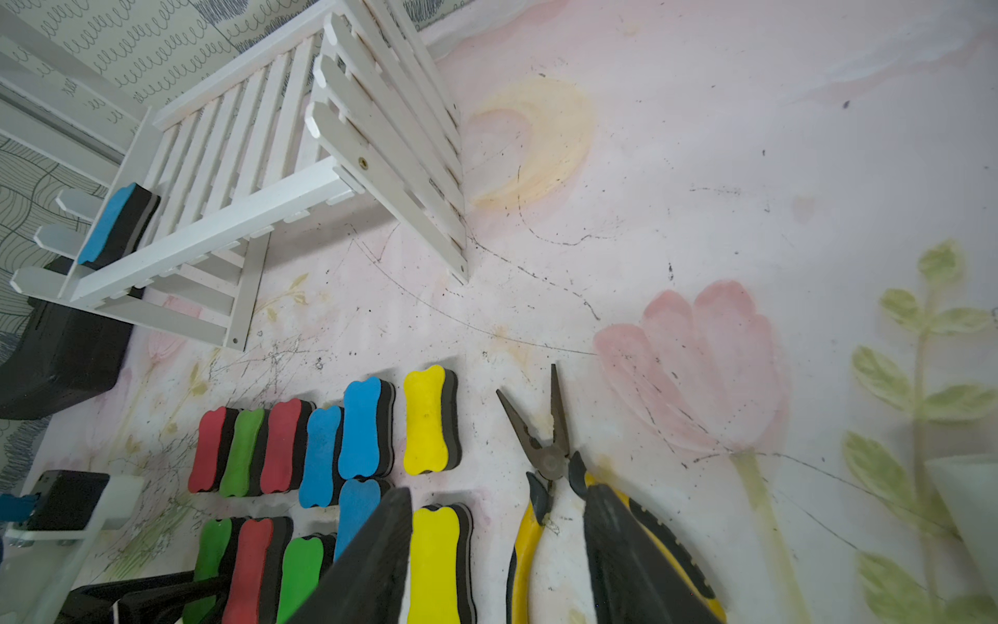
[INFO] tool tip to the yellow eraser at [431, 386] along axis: 14.8 centimeters.
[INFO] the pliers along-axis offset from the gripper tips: 9.3 centimeters.
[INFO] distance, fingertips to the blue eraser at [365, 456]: 20.7 centimeters.
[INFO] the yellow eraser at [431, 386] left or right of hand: Left.
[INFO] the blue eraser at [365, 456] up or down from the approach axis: Down.
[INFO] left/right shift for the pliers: Right 3.8 centimeters.
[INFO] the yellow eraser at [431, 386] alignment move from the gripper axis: Left 4.9 centimeters and down 8.2 centimeters.
